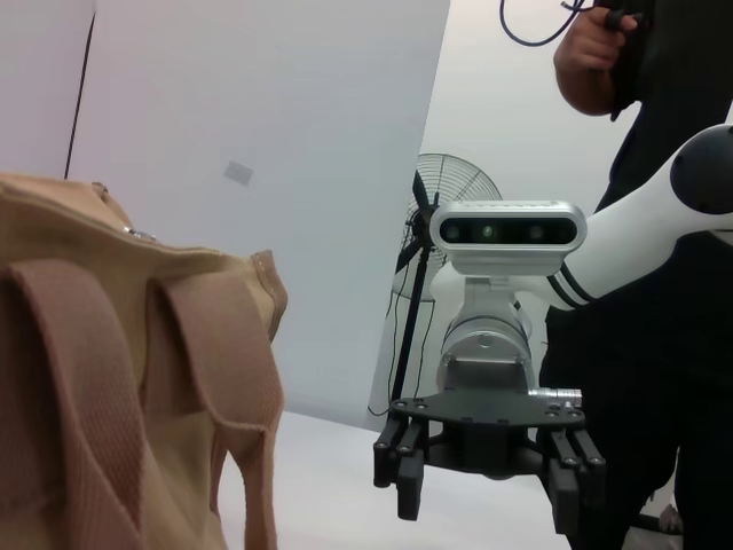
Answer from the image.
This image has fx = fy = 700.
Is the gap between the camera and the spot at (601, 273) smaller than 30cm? No.
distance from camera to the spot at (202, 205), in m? 0.830
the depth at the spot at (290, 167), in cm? 82.4
